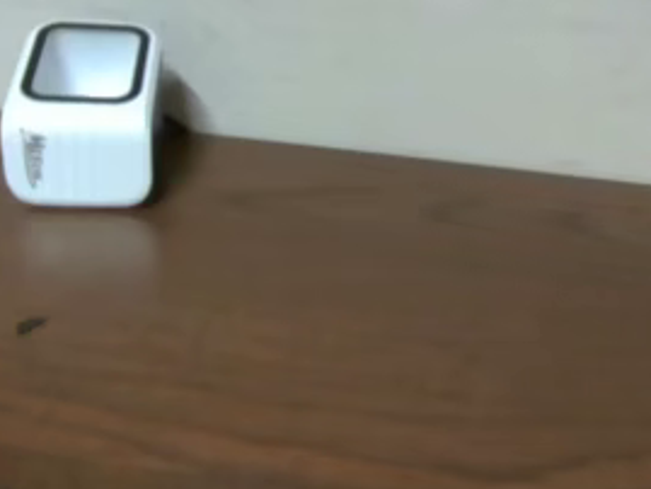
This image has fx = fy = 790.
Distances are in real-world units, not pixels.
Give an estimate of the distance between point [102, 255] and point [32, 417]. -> 135 millimetres.
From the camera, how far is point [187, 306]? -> 424 millimetres.
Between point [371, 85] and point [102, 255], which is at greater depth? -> Point [371, 85].
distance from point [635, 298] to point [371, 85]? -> 257 millimetres.
